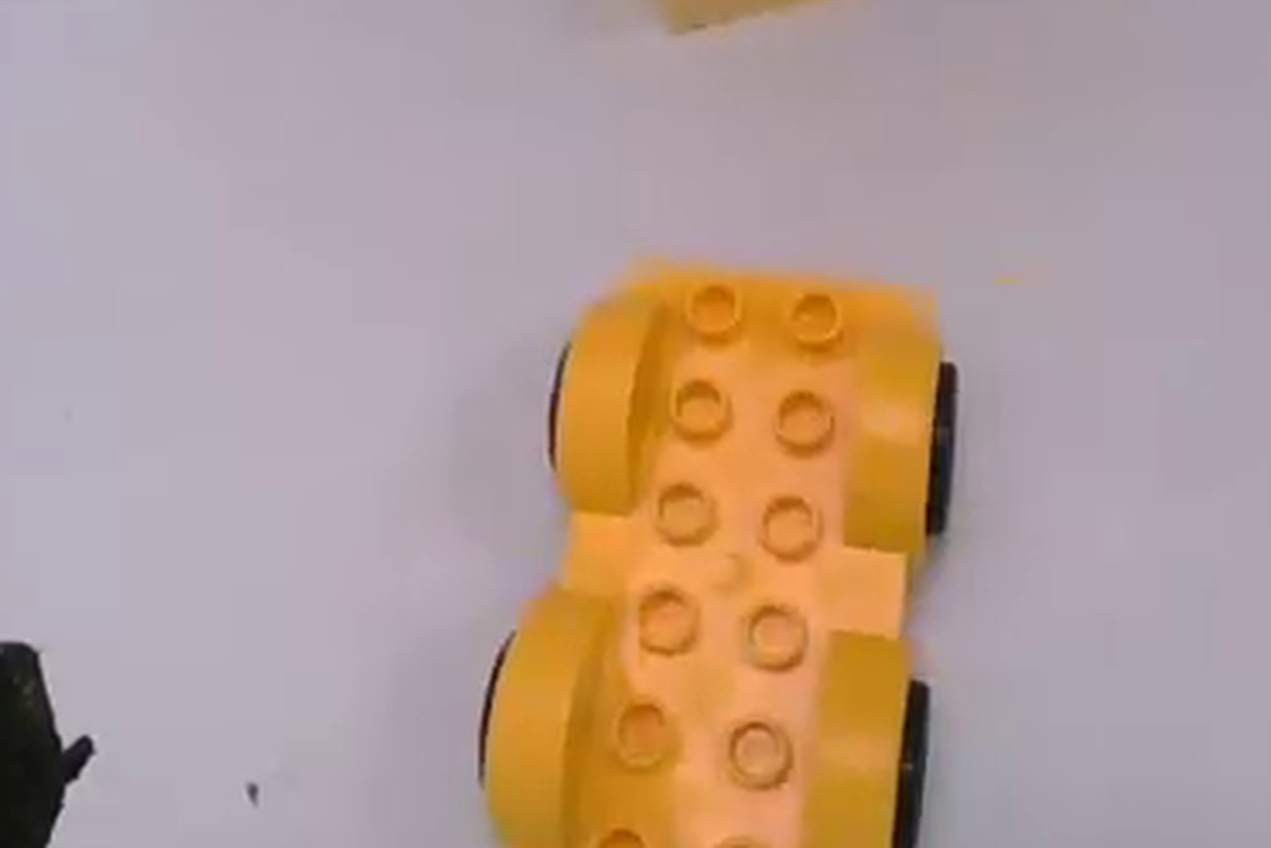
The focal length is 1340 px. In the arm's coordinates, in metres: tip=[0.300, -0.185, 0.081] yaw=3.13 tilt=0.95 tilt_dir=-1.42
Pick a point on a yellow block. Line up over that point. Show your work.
Yellow block: pixel (708, 709)
Going straight down, the gripper lands at: (855, 816)
Error right in the image ≈ -0.021 m
Error up in the image ≈ 0.015 m
Image right, in the arm's axes = (cos(yaw), sin(yaw)) = (cos(3.13), sin(3.13)) = (-1.000, 0.012)
Image up, in the arm's axes = (-sin(yaw), cos(yaw)) = (-0.012, -1.000)
Move = error right × image right + error up × image up = -0.021 × (-1.000, 0.012) + 0.015 × (-0.012, -1.000) = (0.021, -0.015) m
Goal = tip + move = (0.300, -0.185) + (0.021, -0.015) = (0.321, -0.200) m
Length of the move = √(0.021² + (-0.015)²) = 0.026 m
Lined up to begin with (within 0.02 m)? 0.026 ≥ 0.02, so no
